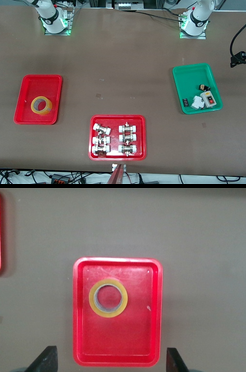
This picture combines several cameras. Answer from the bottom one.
> Do you know how wide the tray located at (115,359) is? In millimetres, please.
267
> How far away from the viewer does the tray located at (115,359) sit? In millimetres, please.
584
